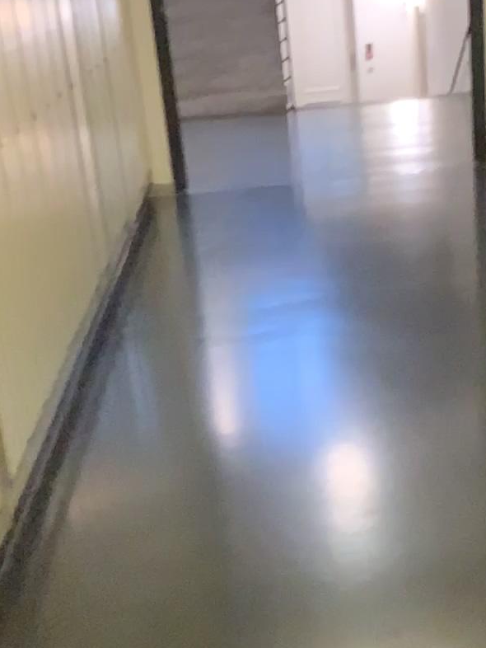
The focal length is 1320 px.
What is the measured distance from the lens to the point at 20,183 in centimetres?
417

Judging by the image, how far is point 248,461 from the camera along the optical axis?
13.2 ft

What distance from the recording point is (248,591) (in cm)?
317

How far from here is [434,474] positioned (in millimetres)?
3767

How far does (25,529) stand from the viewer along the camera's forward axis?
363 cm

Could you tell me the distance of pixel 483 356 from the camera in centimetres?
474

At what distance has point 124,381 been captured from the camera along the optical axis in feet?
15.9

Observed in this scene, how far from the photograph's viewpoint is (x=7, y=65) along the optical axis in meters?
4.20
